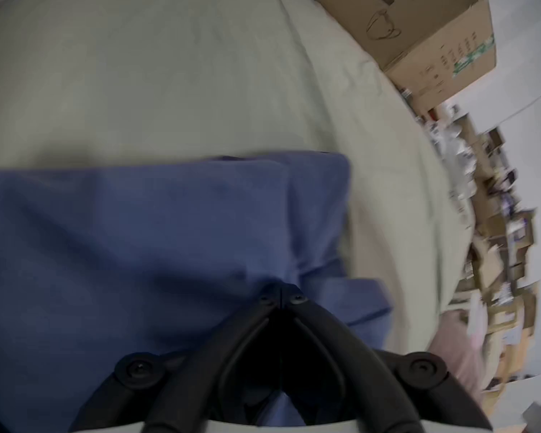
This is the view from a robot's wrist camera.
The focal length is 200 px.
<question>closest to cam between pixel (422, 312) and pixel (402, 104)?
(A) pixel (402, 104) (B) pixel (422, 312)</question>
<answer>(B)</answer>
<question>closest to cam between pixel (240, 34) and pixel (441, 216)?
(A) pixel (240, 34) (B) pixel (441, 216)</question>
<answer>(A)</answer>
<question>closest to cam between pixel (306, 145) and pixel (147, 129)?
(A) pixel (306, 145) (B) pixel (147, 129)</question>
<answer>(B)</answer>
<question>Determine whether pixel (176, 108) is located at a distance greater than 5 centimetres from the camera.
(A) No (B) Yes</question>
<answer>(B)</answer>
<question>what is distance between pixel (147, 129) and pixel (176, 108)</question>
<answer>2.2 centimetres.</answer>
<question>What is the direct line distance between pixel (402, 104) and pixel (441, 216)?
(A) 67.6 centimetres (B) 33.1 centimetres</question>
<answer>(B)</answer>
